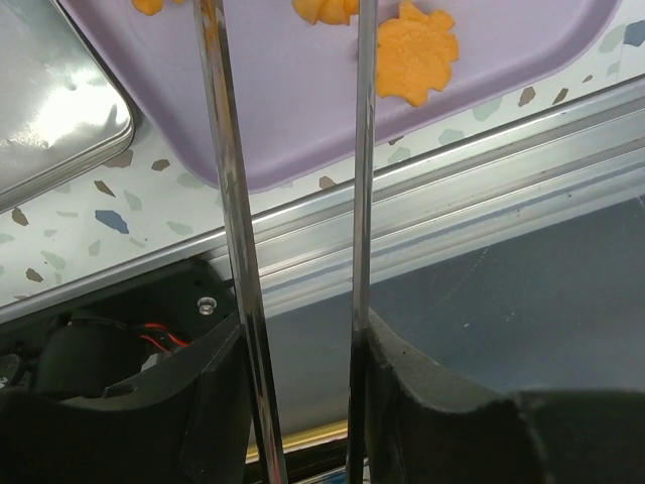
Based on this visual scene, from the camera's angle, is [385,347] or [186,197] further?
[186,197]

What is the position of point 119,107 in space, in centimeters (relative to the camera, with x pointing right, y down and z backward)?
(-10.1, -6.6, -18.8)

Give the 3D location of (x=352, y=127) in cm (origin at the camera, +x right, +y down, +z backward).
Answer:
(1.2, -6.3, -20.9)

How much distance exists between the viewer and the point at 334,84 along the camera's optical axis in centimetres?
19.3

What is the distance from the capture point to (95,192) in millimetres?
217

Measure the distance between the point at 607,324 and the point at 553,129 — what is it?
0.821 feet

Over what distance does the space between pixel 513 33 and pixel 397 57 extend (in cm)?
6.3

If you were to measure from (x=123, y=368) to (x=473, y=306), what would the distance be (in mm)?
267

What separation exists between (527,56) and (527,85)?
0.014 metres

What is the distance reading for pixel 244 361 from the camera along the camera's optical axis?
110 mm

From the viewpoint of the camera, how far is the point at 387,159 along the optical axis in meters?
0.229

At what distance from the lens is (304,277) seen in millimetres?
282

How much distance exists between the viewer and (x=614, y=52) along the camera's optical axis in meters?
0.204

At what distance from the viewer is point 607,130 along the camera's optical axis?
0.765 ft

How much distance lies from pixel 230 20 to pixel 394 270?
18.9cm

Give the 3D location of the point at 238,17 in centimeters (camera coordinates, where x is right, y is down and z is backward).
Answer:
(-3.9, -9.8, -16.8)

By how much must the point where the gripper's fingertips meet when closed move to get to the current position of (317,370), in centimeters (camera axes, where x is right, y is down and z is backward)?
(-0.2, 9.2, -21.5)

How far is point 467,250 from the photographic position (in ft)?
0.930

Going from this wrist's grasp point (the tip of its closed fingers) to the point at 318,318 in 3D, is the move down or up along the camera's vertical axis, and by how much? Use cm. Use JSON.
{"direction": "down", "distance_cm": 3.4}

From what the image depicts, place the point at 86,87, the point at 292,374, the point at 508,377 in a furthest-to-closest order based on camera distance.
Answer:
the point at 508,377, the point at 292,374, the point at 86,87

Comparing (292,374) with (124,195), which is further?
(292,374)

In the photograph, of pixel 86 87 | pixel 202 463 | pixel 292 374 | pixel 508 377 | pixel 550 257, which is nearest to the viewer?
pixel 202 463

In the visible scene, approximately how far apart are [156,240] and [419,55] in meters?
0.184

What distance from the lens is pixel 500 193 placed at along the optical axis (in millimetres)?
254

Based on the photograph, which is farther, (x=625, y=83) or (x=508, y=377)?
(x=508, y=377)

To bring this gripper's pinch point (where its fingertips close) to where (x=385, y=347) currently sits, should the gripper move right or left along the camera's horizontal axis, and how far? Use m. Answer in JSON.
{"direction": "right", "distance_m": 0.022}

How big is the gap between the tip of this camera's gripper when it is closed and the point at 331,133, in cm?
10.5
